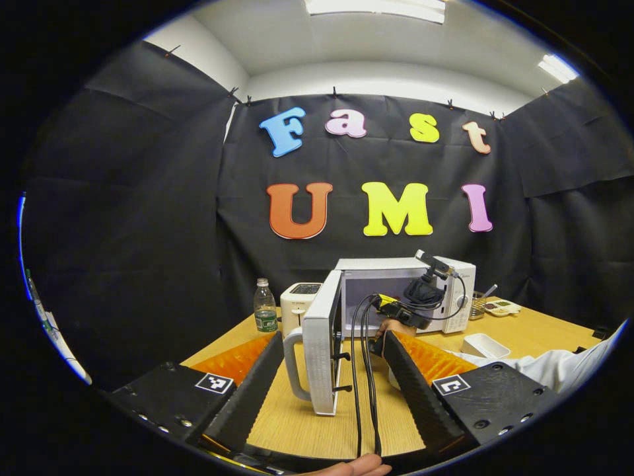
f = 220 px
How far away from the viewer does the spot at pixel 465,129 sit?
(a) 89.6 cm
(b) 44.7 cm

(a) 89.6 cm

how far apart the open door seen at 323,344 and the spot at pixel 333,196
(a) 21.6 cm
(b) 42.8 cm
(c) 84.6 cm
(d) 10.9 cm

(c) 84.6 cm

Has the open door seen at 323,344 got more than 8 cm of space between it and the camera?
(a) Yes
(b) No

(a) Yes

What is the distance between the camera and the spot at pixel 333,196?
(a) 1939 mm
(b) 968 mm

(b) 968 mm

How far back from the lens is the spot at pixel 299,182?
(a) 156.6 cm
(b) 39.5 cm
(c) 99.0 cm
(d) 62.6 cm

(c) 99.0 cm

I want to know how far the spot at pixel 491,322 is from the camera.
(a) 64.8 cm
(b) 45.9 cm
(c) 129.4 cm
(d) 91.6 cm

(b) 45.9 cm

